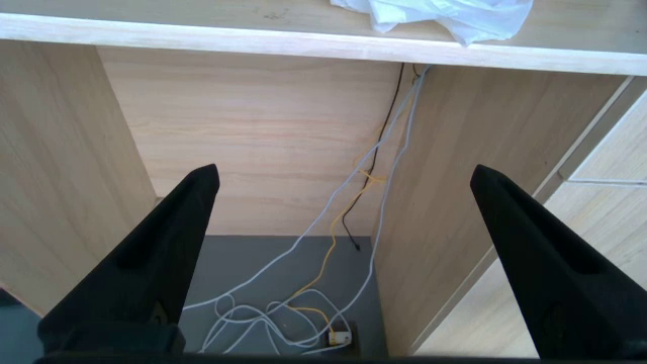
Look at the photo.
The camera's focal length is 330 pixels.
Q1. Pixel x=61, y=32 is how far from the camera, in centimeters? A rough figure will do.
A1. 25 cm.

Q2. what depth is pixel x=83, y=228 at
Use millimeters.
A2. 685 mm.

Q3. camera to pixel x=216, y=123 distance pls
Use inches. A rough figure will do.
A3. 33 in.

